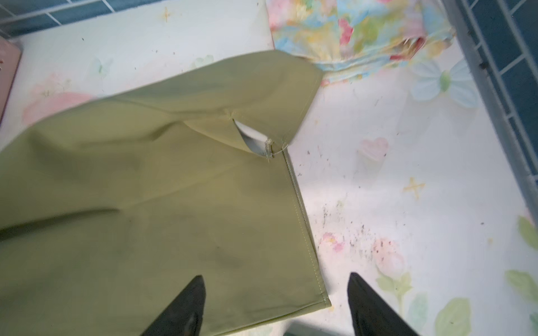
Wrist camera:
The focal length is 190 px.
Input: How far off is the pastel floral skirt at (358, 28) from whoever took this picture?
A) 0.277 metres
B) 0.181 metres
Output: A)
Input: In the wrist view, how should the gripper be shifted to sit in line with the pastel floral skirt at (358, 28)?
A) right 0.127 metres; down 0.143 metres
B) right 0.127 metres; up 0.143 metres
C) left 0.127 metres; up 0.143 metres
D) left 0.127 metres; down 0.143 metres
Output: B)
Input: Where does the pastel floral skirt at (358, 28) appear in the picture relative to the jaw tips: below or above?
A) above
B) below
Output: A)
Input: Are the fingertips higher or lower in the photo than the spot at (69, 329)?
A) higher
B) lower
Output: A)
